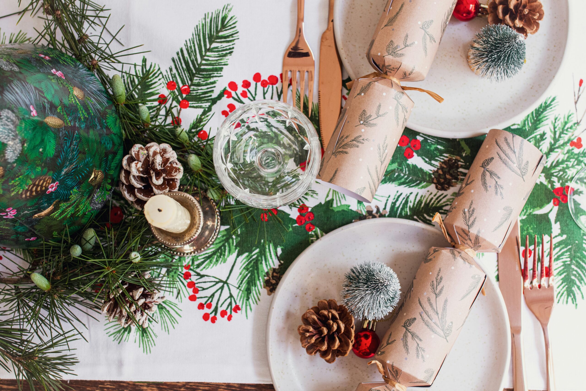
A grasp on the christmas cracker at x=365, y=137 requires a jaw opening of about 6 centimeters.
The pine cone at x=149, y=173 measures 7 centimeters across.
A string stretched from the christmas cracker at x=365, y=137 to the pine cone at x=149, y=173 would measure 21 centimeters.
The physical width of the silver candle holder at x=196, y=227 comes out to 7 centimeters.
